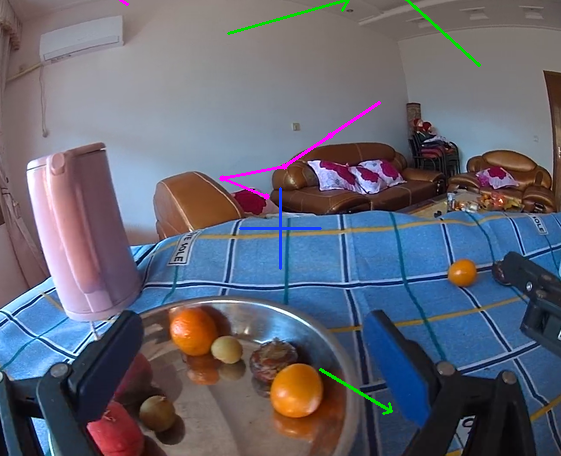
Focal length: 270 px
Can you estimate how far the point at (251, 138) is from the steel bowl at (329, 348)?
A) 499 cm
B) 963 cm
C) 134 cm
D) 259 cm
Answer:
D
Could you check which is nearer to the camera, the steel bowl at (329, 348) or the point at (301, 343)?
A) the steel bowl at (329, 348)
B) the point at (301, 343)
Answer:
A
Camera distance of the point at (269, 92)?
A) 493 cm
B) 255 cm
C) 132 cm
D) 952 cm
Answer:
B
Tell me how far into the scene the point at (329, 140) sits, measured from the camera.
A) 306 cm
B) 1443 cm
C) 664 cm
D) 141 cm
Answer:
A
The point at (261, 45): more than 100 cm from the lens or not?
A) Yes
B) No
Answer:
A
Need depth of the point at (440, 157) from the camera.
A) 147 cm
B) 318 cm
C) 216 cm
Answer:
B
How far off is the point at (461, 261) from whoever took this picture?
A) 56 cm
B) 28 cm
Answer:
B
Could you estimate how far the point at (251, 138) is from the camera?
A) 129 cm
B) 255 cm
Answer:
B
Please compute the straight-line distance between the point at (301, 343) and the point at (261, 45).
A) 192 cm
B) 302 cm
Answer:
B
